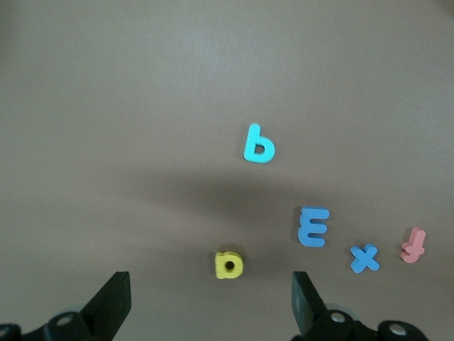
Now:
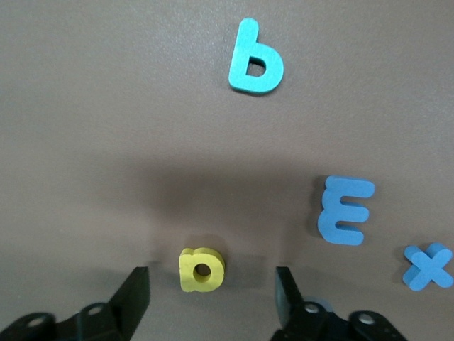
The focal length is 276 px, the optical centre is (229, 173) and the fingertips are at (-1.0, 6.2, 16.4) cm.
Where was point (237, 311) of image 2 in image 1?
[251, 290]
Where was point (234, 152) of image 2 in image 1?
[247, 192]
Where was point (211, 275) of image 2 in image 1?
[235, 268]
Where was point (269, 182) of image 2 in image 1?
[267, 210]
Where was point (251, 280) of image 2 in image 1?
[259, 270]
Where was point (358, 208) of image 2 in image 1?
[321, 225]
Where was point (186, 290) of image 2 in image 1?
[220, 278]
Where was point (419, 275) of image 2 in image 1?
[359, 264]
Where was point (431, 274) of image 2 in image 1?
[366, 262]
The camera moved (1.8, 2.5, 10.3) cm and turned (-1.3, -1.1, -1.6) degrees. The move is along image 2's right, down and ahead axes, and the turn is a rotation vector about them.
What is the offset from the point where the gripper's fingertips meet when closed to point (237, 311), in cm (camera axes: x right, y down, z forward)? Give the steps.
Same point in image 1: (251, 290)
Lens distortion: small
Corrected for the turn = (251, 290) rotated by (1.3, 1.1, 1.6) degrees = (253, 283)
Parallax in y = 283 − 311 = -28 px
Pixels from centre = 283 − 173 = 110 px
Depth = (focal length × move down − pixels from centre × move ahead) / parallax = (276 × 2.5 − 110 × 10.3) / (-28) = (690 − 1133) / (-28) = -443 / (-28) = 15.8 cm
Right of the camera = (x − centre x) × depth / focal length = (237 − 229) × 15.8 / 276 = 0.5 cm
Down from the camera = (y − centre y) × depth / focal length = (311 − 173) × 15.8 / 276 = 7.9 cm
From the fingertips = (right, down, depth) − fingertips = (0.5, 7.9, 15.8) − (-1.0, 6.2, 16.4) = (1.5, 1.7, -0.6) cm
Would the fingertips close on that exact spot? maybe
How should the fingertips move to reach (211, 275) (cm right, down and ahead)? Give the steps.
Same point in image 1: (235, 268)
Lens distortion: small
Corrected for the turn = (235, 268) rotated by (1.3, 1.1, 1.6) degrees = (238, 261)
Parallax in x = 238 − 211 = 27 px
Pixels from centre = 238 − 229 = 9 px
Depth = (focal length × move right − pixels from centre × move ahead) / parallax = (276 × 1.8 − 9 × 10.3) / 27 = (496.8 − 92.7) / 27 = 404.1 / 27 = 15.0 cm
Right of the camera = (x − centre x) × depth / focal length = (211 − 229) × 15.0 / 276 = -1.0 cm
Down from the camera = (y − centre y) × depth / focal length = (275 − 173) × 15.0 / 276 = 5.5 cm
From the fingertips = (right, down, depth) − fingertips = (-1.0, 5.5, 15.0) − (-1.0, 6.2, 16.4) = (0.0, -0.7, -1.4) cm
Would the fingertips close on that exact spot? yes
